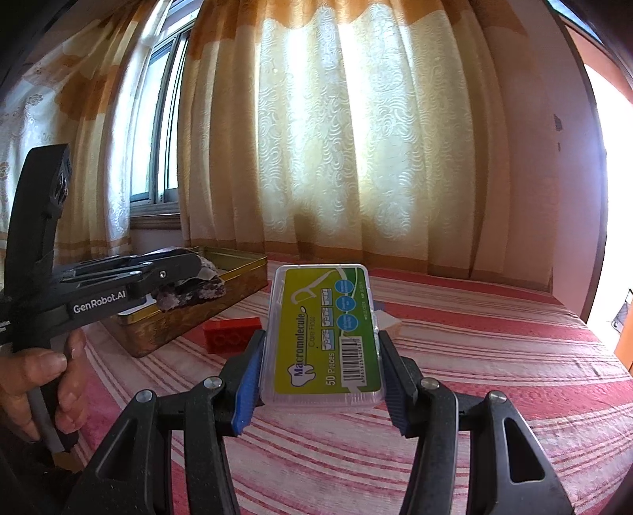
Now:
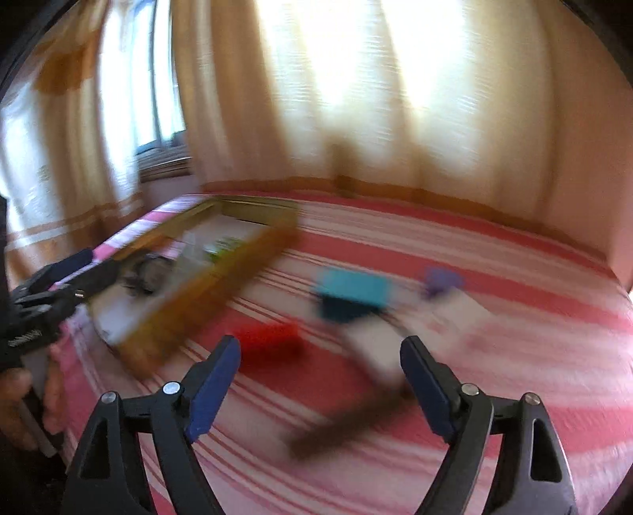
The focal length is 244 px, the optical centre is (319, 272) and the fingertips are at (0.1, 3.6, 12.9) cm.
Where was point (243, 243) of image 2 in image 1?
[224, 279]
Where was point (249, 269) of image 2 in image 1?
[227, 296]
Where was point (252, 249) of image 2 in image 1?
[231, 284]
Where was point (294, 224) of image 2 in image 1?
[266, 270]
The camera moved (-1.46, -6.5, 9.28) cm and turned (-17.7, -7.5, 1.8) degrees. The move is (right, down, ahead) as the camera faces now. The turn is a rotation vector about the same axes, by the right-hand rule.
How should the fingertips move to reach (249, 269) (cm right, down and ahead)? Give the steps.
In image 1: (227, 296)
Lens distortion: small
With the camera's turn undone = (227, 296) rotated by (17.7, 7.5, -1.8) degrees = (261, 223)
Disparity in y = 223 - 269 = -46 px
Pixels from centre = 223 - 272 = -49 px
Depth = (focal length · move down - pixels from centre · move ahead) / disparity = (244 · (-6.5) - (-49) · 9.28) / (-46) = (-1586 - (-454.72)) / (-46) = -1131.28 / (-46) = 24.6 cm
Right of the camera ≈ -7.3 cm
Down from the camera ≈ -0.4 cm
Offset = (right, down, depth) - fingertips = (-7.3, -0.4, 24.6) - (0.1, 3.6, 12.9) = (-7.4, -4.0, 11.7) cm
Between the fingers? no
